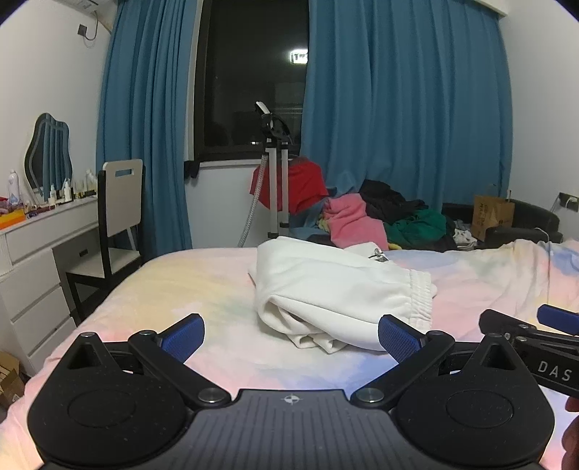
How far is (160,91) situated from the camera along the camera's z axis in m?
1.321

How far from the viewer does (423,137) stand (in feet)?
4.459

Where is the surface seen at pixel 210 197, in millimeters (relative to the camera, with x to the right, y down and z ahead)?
(-512, -361, 1669)

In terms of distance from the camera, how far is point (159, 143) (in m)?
1.455

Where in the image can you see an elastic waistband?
(421,296)

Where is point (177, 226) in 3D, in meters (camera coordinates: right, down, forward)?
(-0.722, -0.179, 1.630)

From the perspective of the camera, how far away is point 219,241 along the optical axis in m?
1.751

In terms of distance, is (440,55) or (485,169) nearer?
(440,55)

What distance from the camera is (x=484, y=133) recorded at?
52.35 inches

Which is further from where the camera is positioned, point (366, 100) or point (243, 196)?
point (243, 196)

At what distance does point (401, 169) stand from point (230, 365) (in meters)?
1.509

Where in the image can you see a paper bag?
(492, 215)

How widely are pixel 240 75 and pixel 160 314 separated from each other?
1.584m

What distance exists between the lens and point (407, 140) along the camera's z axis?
4.614 ft

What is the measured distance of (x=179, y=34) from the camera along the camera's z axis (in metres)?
1.190

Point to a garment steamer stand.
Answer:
(277,174)

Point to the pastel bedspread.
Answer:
[203, 289]

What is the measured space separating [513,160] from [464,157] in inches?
16.62

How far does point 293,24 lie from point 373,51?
540 millimetres

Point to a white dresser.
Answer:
[33, 264]

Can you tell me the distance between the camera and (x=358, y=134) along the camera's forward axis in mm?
1378
